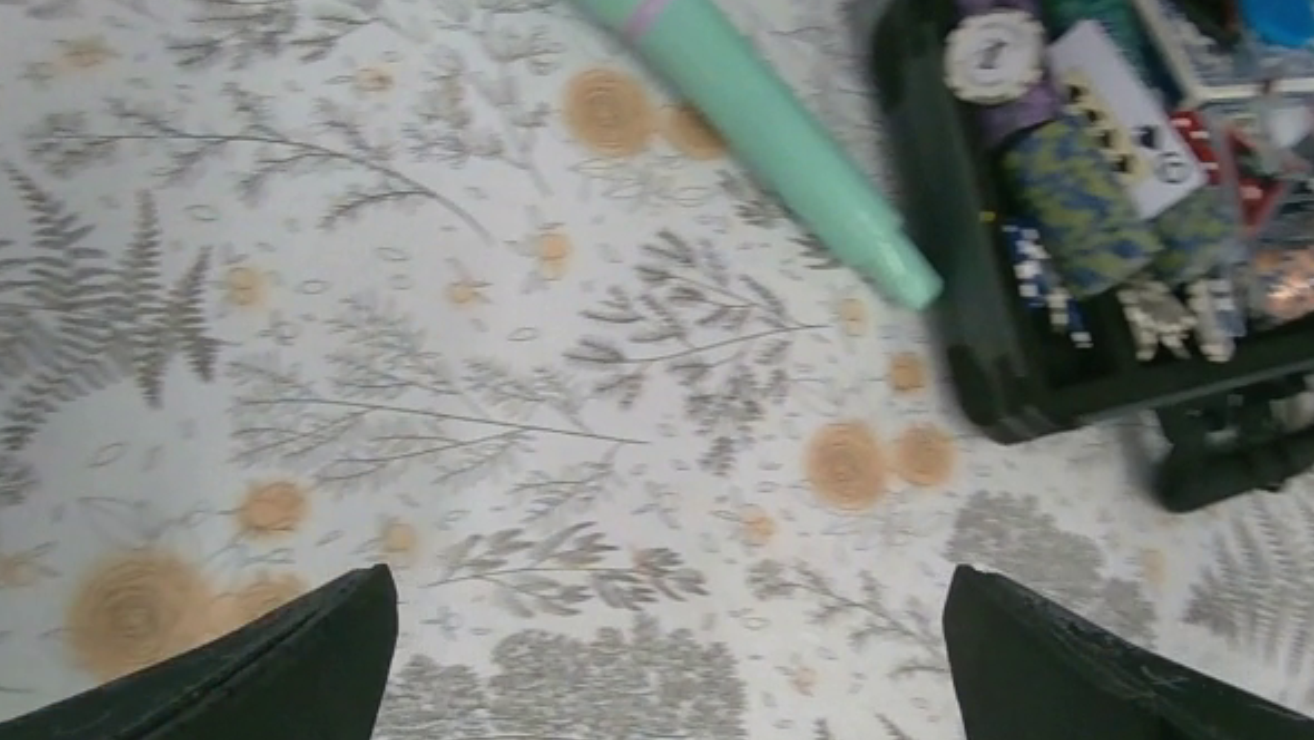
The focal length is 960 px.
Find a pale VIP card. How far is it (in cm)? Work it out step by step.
Pixel: (1161, 172)
Opposite edges: (1066, 33), (1178, 200)
Apparent size = sqrt((1178 - 1066)^2 + (200 - 33)^2) = 201 px
Physical size: about 8.9 cm
Depth = focal length * physical size / apparent size = 960 * 8.9 / 201 = 42.5 cm
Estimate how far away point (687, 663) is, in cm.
38.6
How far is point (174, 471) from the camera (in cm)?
33.0
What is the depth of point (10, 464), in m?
0.313
